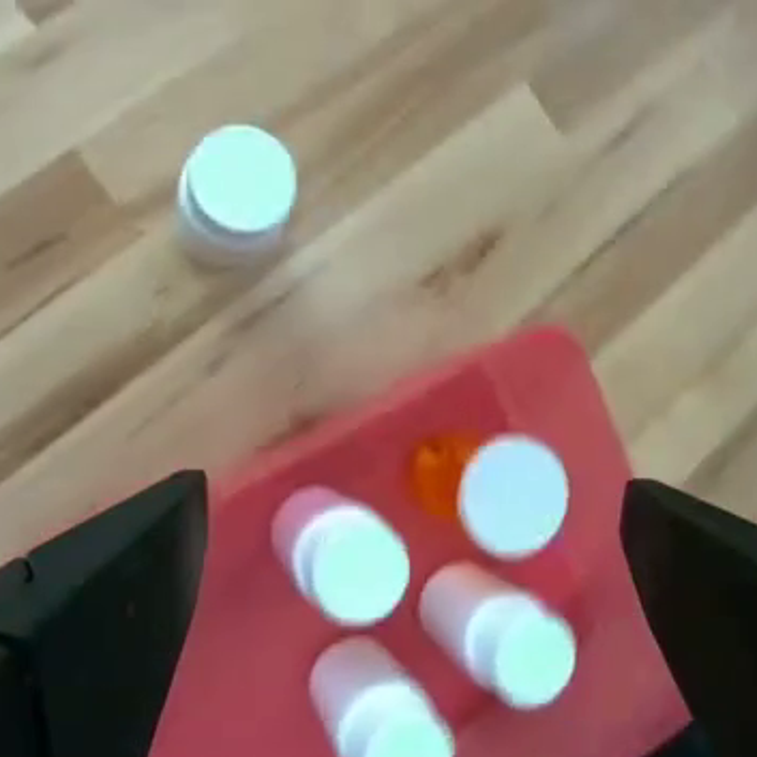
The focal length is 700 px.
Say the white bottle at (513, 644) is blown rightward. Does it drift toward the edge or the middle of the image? the edge
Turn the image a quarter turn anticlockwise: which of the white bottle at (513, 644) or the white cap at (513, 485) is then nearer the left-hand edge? the white cap
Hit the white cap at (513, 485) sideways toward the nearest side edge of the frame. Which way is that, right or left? right
